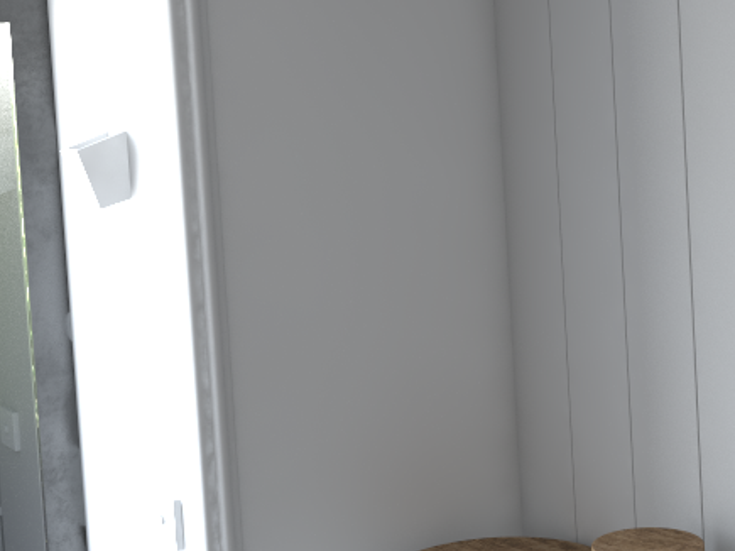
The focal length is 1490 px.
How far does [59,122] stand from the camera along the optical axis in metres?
2.68

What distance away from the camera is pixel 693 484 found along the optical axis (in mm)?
2125

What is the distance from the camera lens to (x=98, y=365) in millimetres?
2623

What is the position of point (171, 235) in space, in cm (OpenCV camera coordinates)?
(-29, -6, 226)

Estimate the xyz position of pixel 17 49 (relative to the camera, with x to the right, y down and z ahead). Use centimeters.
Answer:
(-62, -40, 265)

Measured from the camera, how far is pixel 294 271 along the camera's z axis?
229cm

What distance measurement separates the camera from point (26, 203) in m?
2.68

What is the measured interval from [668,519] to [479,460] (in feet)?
1.29

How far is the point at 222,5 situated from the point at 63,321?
789mm

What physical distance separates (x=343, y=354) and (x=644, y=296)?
48cm

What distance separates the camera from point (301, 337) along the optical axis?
230 centimetres

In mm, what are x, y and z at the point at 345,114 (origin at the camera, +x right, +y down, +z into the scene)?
(-34, -251, 2312)

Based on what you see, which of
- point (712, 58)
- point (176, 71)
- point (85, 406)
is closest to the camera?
point (712, 58)

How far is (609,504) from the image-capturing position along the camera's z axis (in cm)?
231

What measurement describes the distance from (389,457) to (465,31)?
2.28 feet

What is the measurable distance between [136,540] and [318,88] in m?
0.83

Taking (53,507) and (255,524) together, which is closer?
(255,524)

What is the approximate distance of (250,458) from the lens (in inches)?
89.8

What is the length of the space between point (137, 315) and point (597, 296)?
73cm

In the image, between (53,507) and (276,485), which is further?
(53,507)

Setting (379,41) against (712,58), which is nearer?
(712,58)

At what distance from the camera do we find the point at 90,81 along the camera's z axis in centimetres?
251

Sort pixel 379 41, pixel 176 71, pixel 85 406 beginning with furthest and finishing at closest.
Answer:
1. pixel 85 406
2. pixel 379 41
3. pixel 176 71
